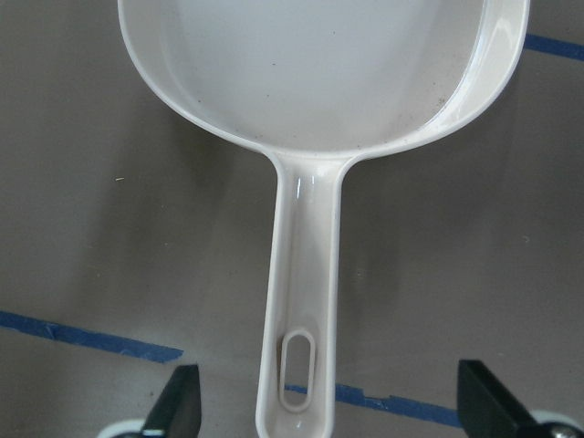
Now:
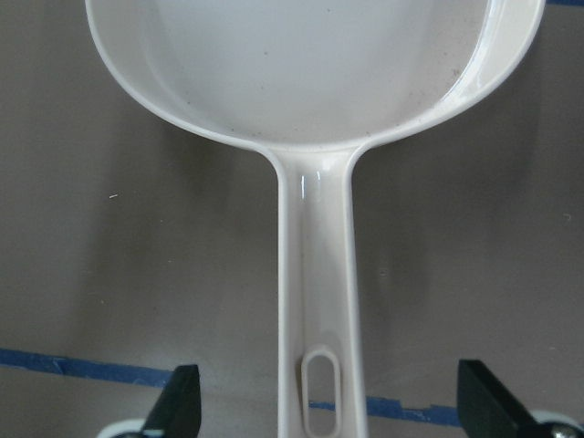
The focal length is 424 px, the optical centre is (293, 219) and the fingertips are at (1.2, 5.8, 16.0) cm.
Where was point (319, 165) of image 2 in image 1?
[314, 171]
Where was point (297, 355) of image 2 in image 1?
[279, 333]
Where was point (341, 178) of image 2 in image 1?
[333, 184]
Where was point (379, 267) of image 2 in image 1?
[356, 268]
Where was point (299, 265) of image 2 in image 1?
[291, 256]
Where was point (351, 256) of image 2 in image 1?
[335, 253]
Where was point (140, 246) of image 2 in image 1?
[140, 228]
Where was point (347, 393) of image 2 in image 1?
[319, 370]
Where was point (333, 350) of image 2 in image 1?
[312, 332]
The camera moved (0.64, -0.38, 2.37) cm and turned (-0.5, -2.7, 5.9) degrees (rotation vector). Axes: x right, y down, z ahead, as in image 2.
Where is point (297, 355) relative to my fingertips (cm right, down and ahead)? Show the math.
In image 1: (279, 333)
Lens distortion: small
Without the rotation = (279, 333) rotated by (0.5, 2.7, -5.9) degrees = (311, 329)
Shift in y = 329 - 355 = -26 px
Pixels from centre = 329 - 219 = 110 px
Depth = (focal length * move down - pixels from centre * move ahead) / shift = (424 * (-0.38) - 110 * 2.37) / (-26) = (-161.12 - 260.7) / (-26) = -421.82 / (-26) = 16.2 cm
Right of the camera = (x - centre x) * depth / focal length = (297 - 293) * 16.2 / 424 = 0.2 cm
Down from the camera = (y - centre y) * depth / focal length = (355 - 219) * 16.2 / 424 = 5.2 cm
Offset = (right, down, depth) - fingertips = (0.2, 5.2, 16.2) - (1.2, 5.8, 16.0) = (-1.0, -0.6, 0.2) cm
Would the fingertips close on that exact spot? yes
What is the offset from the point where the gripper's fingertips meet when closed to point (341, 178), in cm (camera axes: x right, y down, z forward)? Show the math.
In image 1: (333, 184)
Lens distortion: small
Without the rotation = (333, 184) rotated by (0.5, 2.7, -5.9) degrees = (349, 175)
Shift in x = 349 - 341 = 8 px, too small to triangulate
Depth: about 16.8 cm
Right of the camera = (x - centre x) * depth / focal length = (341 - 293) * 16.8 / 424 = 1.9 cm
Down from the camera = (y - centre y) * depth / focal length = (178 - 219) * 16.8 / 424 = -1.6 cm
Offset = (right, down, depth) - fingertips = (1.9, -1.6, 16.8) - (1.2, 5.8, 16.0) = (0.7, -7.4, 0.8) cm
Would the fingertips close on that exact spot? no
